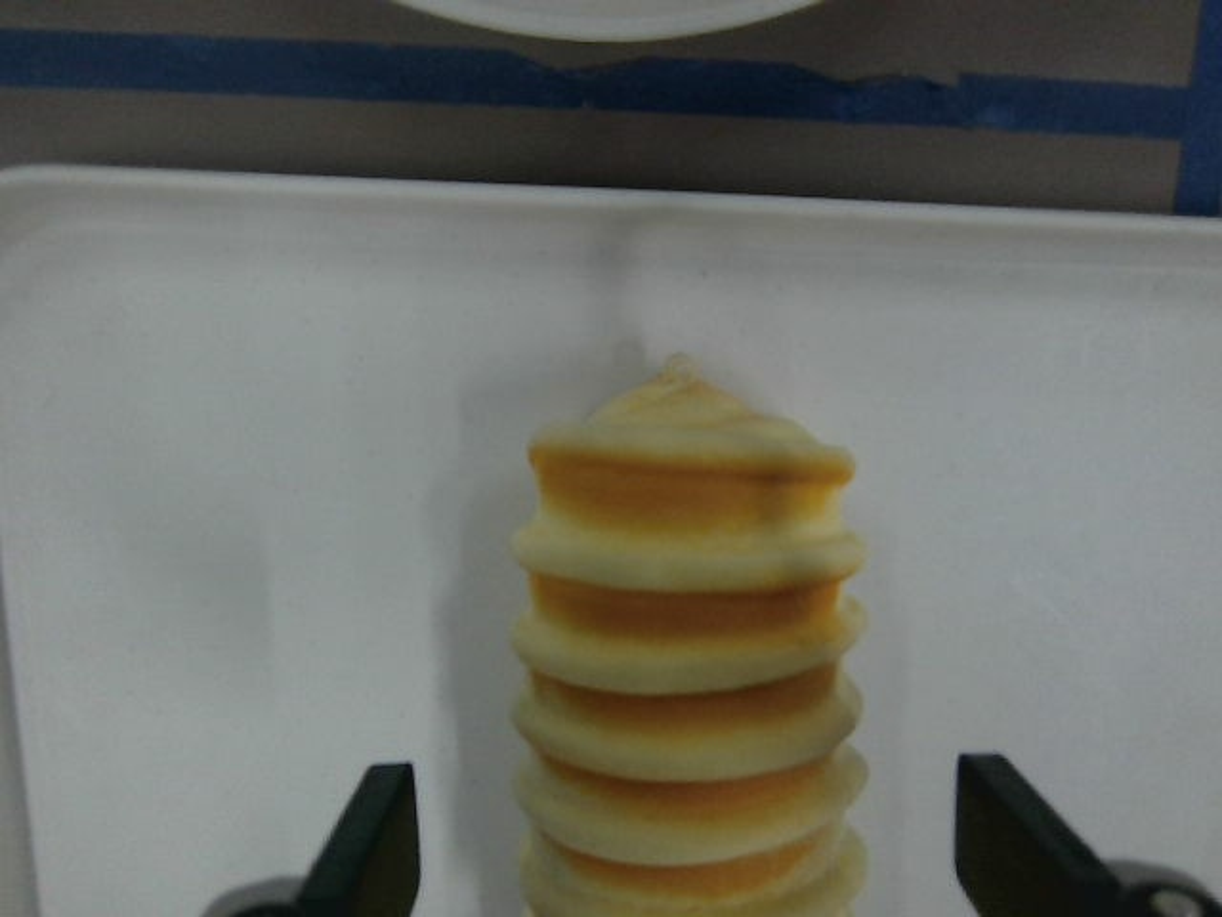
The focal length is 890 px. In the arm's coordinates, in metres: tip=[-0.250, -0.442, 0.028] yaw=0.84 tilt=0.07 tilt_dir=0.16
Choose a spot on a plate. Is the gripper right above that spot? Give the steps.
Plate: pixel (277, 386)
Going straight down, the gripper lands at: (680, 778)
Offset right in the image ≈ -0.075 m
Offset up in the image ≈ 0.070 m
Image right, in the arm's axes = (cos(yaw), sin(yaw)) = (cos(0.84), sin(0.84)) = (0.667, 0.745)
Image up, in the arm's axes = (-sin(yaw), cos(yaw)) = (-0.745, 0.667)
Move = offset right * image right + offset up * image up = -0.075 * (0.667, 0.745) + 0.070 * (-0.745, 0.667) = (-0.102, -0.009) m
New position = tip + move = (-0.250, -0.442) + (-0.102, -0.009) = (-0.352, -0.451) m
Length of the move = sqrt((-0.102)^2 + (-0.009)^2) = 0.102 m
Lined up (within 0.02 m)? 0.102 >= 0.02, so no
